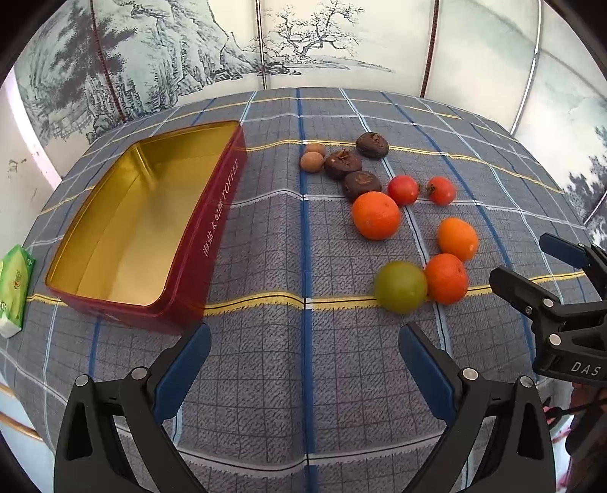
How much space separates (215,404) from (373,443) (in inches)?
3.99

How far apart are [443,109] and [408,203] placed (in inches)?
18.62

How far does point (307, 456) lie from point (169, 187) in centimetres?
30.2

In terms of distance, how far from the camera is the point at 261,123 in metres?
0.331

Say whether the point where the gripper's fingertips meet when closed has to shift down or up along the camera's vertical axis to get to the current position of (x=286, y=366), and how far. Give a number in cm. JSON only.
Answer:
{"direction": "down", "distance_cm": 2.9}

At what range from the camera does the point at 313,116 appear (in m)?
0.344

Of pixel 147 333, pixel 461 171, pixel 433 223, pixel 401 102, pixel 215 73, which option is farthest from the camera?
pixel 215 73

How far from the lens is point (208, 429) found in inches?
4.10

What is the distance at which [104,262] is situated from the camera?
18.5 centimetres

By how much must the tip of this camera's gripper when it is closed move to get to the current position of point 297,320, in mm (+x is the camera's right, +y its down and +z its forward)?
(-5, 8, 20)

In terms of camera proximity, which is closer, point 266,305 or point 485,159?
point 266,305

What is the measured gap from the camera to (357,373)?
0.136 m

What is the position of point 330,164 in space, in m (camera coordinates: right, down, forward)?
(0.027, -0.097, 0.228)

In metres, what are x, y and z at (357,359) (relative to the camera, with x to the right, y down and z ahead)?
(0.035, 0.068, 0.141)

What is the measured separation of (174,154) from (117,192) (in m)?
0.097

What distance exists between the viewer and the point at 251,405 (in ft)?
0.357

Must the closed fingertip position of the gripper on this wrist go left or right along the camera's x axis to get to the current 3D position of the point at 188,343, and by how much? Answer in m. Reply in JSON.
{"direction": "left", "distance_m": 0.047}

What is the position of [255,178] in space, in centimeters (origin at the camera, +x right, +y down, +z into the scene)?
(-5.4, -8.7, 24.5)

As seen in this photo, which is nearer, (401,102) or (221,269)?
(221,269)

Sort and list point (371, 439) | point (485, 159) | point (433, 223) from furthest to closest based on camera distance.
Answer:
point (485, 159) > point (433, 223) > point (371, 439)

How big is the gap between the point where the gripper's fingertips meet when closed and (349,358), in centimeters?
4.6

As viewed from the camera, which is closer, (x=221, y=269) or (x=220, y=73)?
(x=221, y=269)

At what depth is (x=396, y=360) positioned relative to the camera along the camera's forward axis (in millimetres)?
139

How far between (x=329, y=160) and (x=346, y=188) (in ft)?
0.144

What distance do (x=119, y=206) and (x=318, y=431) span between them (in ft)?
1.084

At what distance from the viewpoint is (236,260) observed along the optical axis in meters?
0.184

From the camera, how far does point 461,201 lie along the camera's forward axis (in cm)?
22.7
